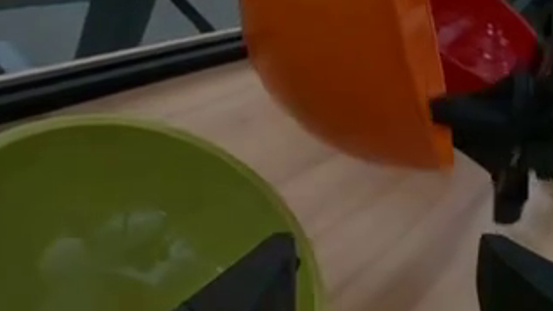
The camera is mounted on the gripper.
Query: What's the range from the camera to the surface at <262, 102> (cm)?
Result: 52.6
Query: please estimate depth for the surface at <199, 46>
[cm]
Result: 51.9
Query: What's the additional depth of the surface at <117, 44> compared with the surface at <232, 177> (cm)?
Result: 79.7
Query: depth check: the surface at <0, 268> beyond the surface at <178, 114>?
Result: Nope
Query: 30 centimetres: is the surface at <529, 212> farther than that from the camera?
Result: Yep
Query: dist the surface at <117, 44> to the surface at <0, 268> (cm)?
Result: 91.5
